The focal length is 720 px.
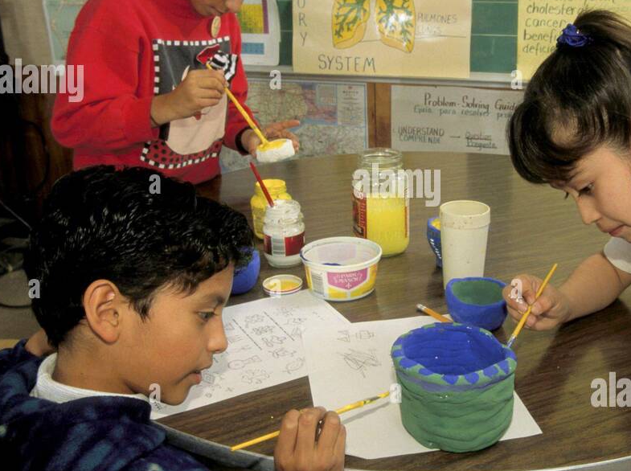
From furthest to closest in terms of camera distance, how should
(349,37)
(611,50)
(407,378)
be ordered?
(349,37), (611,50), (407,378)

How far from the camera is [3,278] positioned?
3.50 m

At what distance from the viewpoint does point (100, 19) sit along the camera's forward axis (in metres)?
1.76

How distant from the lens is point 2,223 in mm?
3802

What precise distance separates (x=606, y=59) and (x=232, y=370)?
0.73m

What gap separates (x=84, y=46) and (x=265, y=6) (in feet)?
4.36

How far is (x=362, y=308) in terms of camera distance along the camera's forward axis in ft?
3.97

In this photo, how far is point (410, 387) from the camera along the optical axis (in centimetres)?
84

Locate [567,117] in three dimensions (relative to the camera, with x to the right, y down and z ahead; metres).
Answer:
(0.39, -0.18, 1.07)

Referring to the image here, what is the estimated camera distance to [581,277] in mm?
1150

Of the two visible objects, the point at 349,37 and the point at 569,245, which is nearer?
the point at 569,245

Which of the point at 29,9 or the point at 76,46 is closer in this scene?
the point at 76,46

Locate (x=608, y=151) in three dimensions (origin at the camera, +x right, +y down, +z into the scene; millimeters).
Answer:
(449, -129, 1054)

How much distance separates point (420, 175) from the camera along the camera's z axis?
1.90 m

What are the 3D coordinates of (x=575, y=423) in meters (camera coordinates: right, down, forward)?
(0.33, 0.24, 0.87)

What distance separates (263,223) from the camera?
1.46m

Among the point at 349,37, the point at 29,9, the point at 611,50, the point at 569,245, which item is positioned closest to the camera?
the point at 611,50

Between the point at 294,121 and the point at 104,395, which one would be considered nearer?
the point at 104,395

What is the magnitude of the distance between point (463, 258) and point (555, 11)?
1684mm

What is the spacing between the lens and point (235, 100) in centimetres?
165

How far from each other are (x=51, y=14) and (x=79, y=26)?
1874 mm

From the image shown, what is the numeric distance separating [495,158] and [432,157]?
19 cm

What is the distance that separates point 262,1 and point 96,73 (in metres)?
1.36
